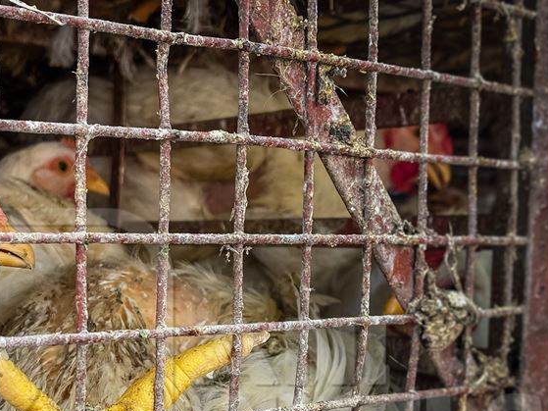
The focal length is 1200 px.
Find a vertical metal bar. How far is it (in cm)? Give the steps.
Location: (515, 173)
Edges: (506, 360), (518, 16)
Size in the image = √((518 - 506)² + (360 - 16)²) = 344 px
Actual size ≈ 20.9 cm
Depth = focal length × actual size / size in the image = 1200 × 20.9 / 344 = 72.9 cm
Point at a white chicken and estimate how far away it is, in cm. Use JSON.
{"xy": [134, 356], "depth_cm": 74.7}
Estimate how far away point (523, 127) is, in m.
0.743
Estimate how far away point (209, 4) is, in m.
0.750
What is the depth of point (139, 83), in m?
0.922
